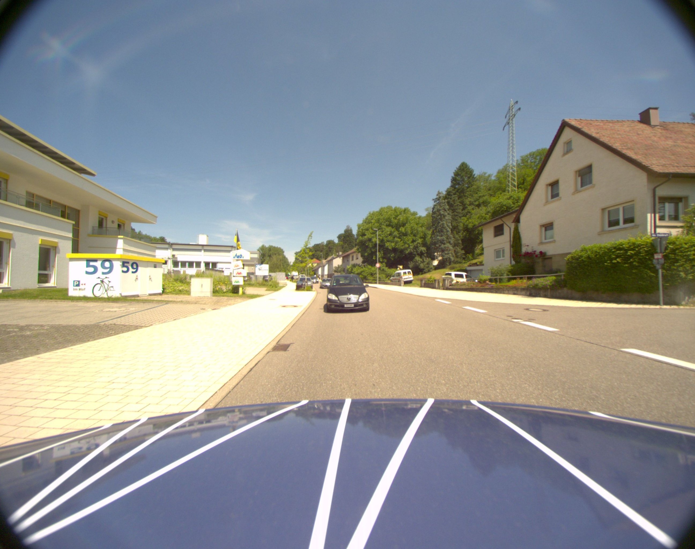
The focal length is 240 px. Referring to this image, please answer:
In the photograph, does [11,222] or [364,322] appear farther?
[11,222]

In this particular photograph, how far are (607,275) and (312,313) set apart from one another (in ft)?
43.5

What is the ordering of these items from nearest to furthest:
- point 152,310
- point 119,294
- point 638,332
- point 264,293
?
point 638,332 < point 152,310 < point 119,294 < point 264,293

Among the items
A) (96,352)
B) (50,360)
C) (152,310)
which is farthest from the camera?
(152,310)

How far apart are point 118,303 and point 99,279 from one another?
1840 mm

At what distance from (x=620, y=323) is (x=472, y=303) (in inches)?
213

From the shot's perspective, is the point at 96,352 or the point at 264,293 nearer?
the point at 96,352

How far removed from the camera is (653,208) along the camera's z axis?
37.9 ft

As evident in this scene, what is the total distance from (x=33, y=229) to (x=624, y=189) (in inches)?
1201

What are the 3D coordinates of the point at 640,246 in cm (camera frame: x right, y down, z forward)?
(1212, -128, 1013)

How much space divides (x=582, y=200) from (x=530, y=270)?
5406 mm

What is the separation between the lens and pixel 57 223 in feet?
45.9

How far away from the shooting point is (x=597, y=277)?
11.2 metres

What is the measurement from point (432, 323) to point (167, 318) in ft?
29.7

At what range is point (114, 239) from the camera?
1967 cm

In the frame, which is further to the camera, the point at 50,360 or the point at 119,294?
the point at 119,294

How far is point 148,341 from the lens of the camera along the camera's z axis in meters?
5.82

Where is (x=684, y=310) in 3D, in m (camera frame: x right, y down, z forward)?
(12.67, 1.25, 9.20)

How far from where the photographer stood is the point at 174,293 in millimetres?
15284

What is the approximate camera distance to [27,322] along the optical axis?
7.04 meters

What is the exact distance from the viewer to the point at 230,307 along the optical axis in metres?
11.9

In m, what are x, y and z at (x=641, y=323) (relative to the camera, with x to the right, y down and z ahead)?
(8.72, 1.37, 7.28)

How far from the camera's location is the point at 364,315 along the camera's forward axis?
9.93m
